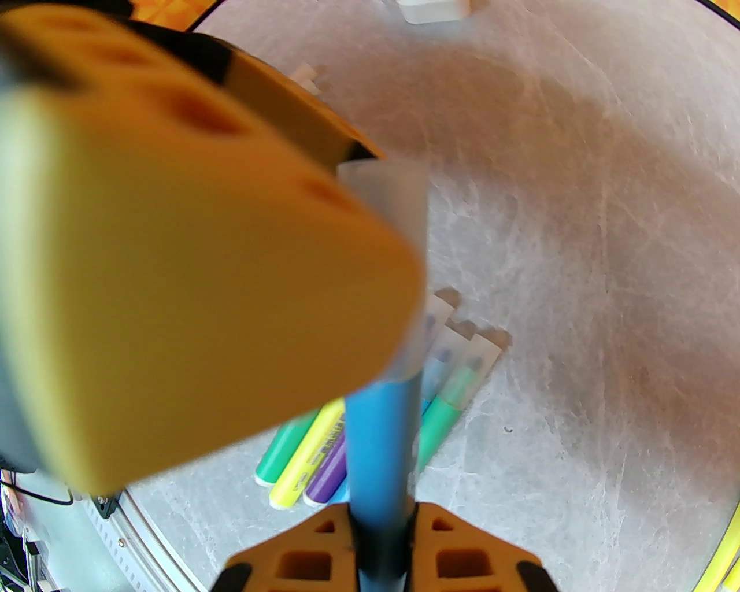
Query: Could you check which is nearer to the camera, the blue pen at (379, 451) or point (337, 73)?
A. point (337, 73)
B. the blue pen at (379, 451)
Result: B
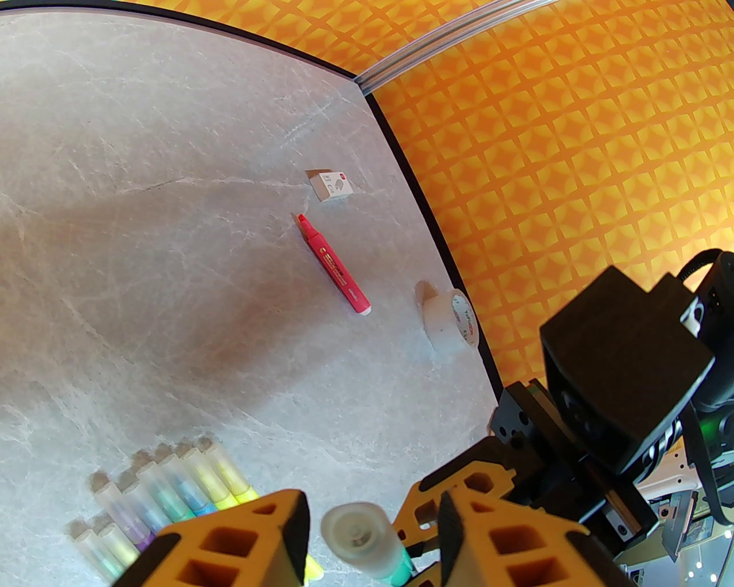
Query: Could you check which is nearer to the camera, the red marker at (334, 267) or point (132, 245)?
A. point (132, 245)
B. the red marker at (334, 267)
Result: A
